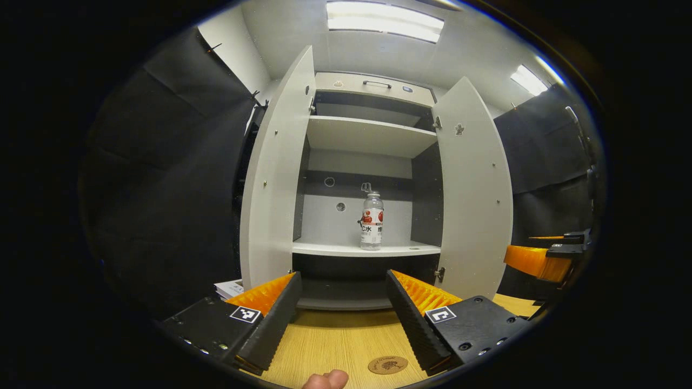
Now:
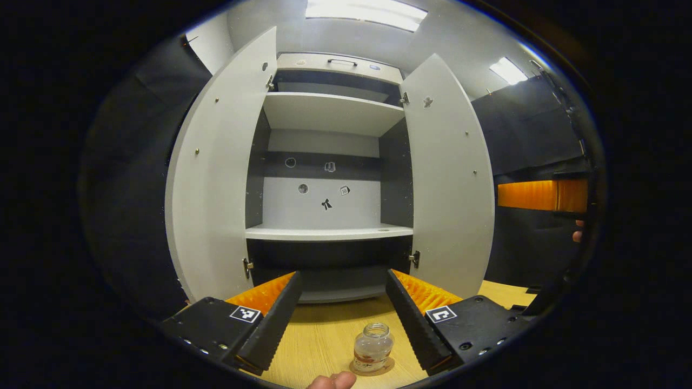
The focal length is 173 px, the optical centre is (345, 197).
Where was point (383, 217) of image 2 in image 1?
[413, 236]
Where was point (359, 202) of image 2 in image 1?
[392, 221]
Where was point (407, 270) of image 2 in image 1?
[432, 285]
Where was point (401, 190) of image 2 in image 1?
[432, 212]
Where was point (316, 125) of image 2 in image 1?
[354, 146]
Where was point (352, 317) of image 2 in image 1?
[377, 324]
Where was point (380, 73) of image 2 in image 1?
[413, 96]
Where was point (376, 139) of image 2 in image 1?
[409, 161]
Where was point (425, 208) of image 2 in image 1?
[453, 229]
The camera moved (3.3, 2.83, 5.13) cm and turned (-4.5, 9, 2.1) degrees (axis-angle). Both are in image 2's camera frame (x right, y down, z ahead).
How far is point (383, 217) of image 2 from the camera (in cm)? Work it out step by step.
Match in image 1: (413, 236)
Lens distortion: too large to triangulate
Estimated depth ≈ 69.4 cm
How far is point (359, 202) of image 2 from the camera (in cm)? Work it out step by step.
Match in image 1: (392, 221)
Lens distortion: small
Corrected for the turn = (392, 221) rotated by (4.5, -9, -2.1) degrees = (364, 206)
Parallax in x = 364 - 359 = 5 px, too small to triangulate
Estimated depth ≈ 70.7 cm
